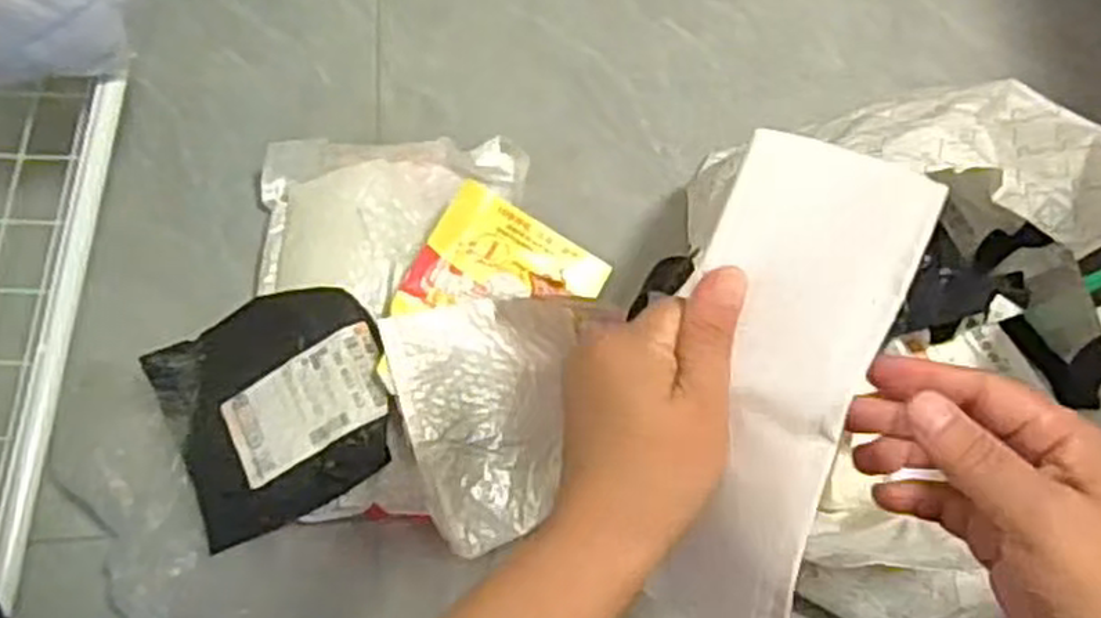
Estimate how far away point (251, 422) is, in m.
0.72
